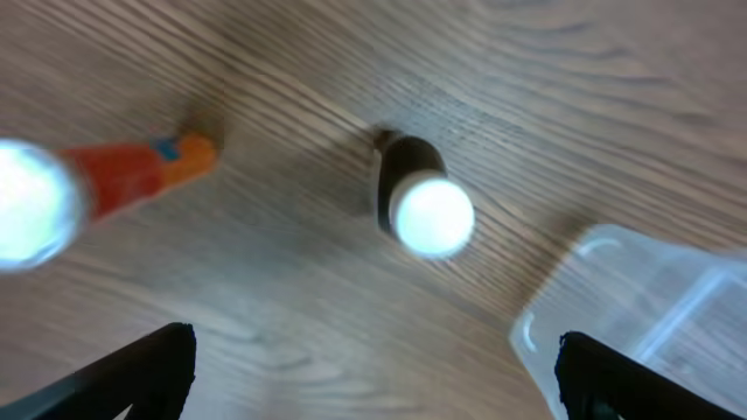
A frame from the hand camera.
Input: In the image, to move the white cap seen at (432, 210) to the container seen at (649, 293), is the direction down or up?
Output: down
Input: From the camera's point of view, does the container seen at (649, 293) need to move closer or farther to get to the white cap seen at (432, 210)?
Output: closer
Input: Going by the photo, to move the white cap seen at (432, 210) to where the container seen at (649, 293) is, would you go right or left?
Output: right
